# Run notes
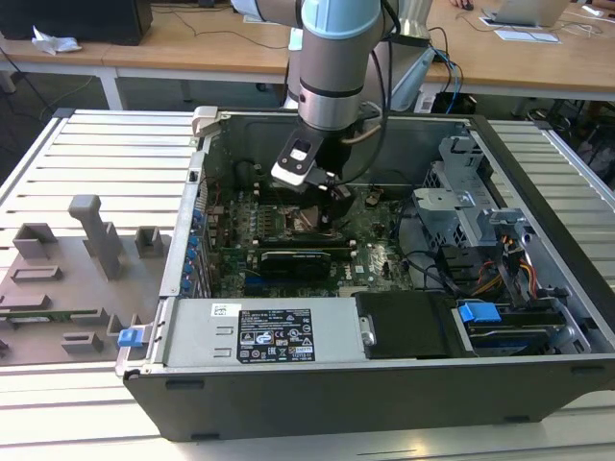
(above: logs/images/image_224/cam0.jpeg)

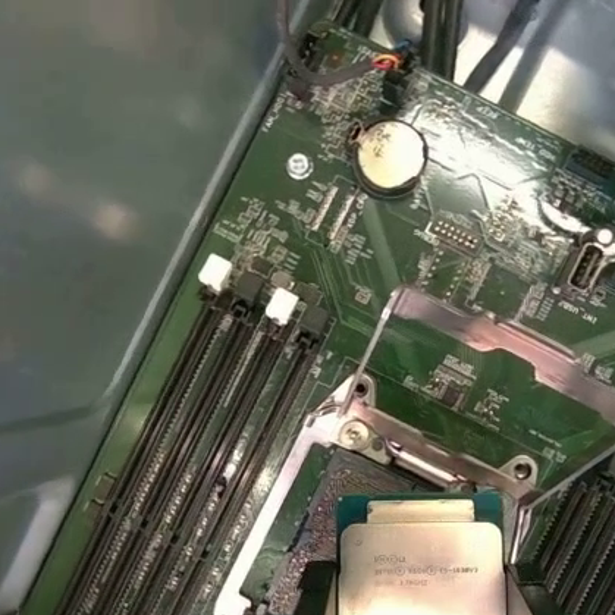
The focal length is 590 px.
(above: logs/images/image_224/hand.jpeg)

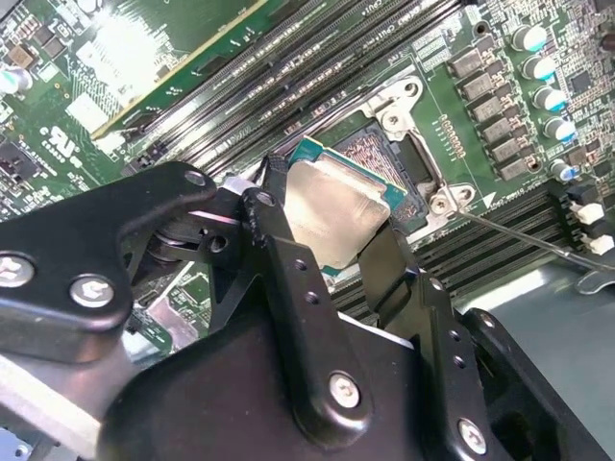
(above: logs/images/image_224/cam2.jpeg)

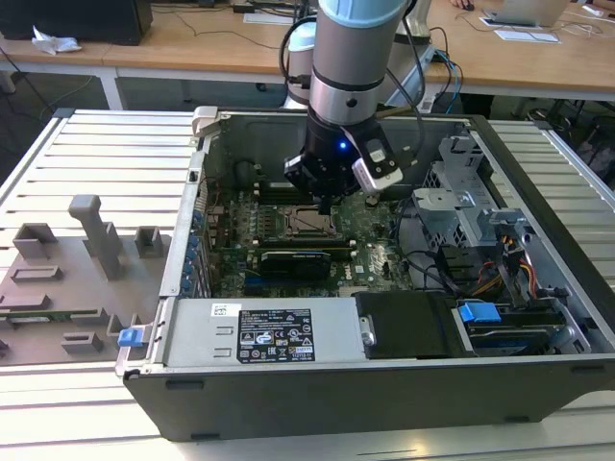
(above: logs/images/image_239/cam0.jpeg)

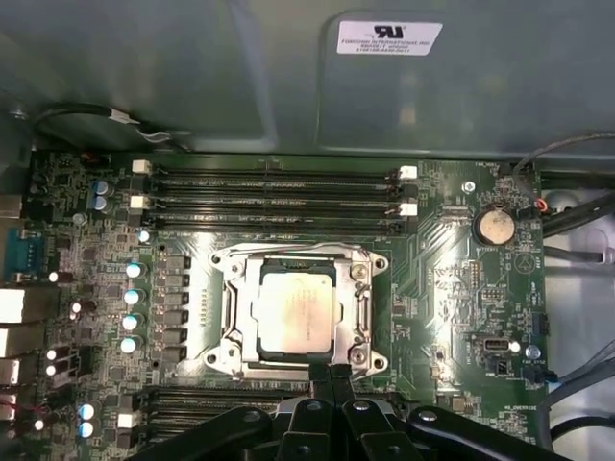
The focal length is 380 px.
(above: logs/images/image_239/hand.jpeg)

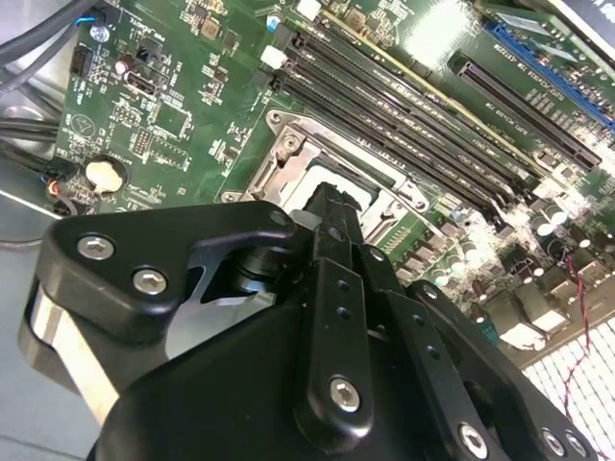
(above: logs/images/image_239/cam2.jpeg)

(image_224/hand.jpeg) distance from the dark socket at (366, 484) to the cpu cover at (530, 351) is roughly 64 mm
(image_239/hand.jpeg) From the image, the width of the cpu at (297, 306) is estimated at 44 mm.
